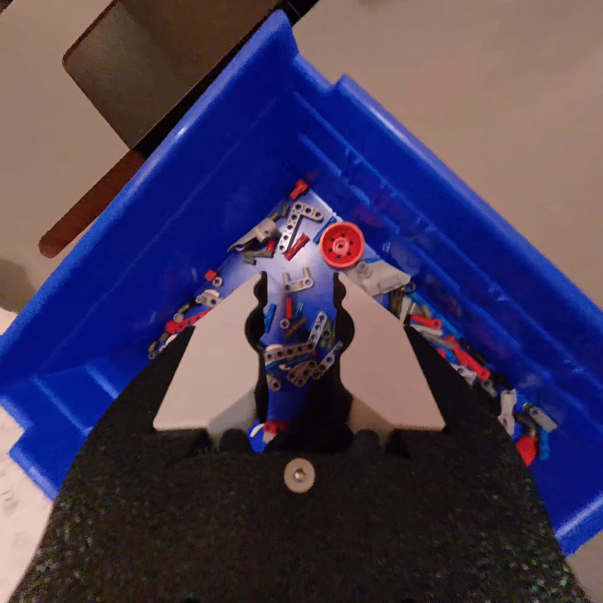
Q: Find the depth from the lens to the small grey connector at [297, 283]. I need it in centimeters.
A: Roughly 19.4 centimeters from the viewpoint.
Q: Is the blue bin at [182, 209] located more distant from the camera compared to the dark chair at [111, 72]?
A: Nope.
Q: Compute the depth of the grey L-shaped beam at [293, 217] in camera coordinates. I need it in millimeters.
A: 193 millimeters.
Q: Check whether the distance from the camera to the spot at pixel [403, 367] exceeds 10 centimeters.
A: Nope.
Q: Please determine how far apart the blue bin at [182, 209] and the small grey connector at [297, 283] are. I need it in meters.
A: ~0.094 meters
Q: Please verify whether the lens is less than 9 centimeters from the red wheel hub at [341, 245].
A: Nope.
